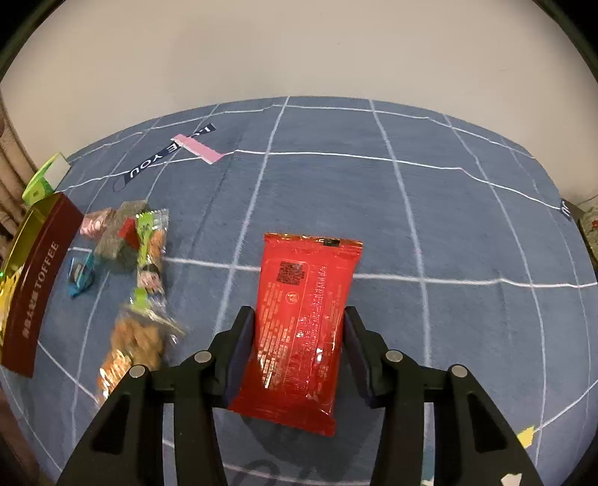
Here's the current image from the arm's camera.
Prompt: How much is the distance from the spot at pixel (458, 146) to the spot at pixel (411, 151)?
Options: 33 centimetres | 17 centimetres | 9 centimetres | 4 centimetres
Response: 9 centimetres

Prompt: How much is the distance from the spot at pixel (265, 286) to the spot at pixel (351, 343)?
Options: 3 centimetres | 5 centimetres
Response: 5 centimetres

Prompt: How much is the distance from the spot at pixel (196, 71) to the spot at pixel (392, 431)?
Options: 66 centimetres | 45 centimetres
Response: 45 centimetres

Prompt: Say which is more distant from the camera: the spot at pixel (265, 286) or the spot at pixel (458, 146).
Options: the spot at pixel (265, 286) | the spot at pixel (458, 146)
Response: the spot at pixel (458, 146)

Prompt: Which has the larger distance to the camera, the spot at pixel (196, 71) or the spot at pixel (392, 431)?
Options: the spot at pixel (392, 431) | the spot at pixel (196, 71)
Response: the spot at pixel (196, 71)

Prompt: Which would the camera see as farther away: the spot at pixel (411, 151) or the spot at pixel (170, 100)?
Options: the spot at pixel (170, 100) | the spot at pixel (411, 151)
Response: the spot at pixel (170, 100)

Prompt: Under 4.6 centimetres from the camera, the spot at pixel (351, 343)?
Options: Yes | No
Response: No

